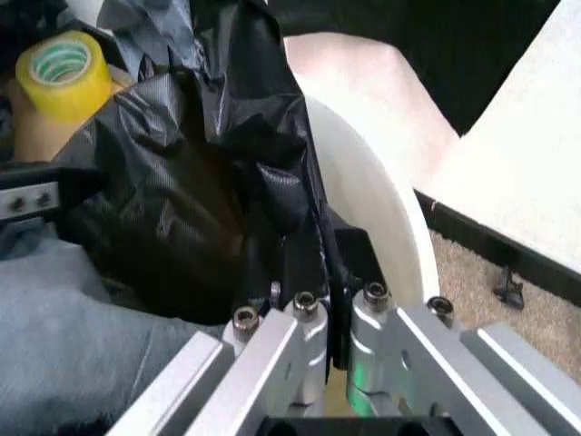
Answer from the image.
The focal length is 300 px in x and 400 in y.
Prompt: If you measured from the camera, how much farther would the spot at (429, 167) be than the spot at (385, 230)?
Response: around 251 millimetres

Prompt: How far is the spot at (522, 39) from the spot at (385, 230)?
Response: around 188 millimetres

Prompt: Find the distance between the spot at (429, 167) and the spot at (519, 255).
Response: around 205 millimetres

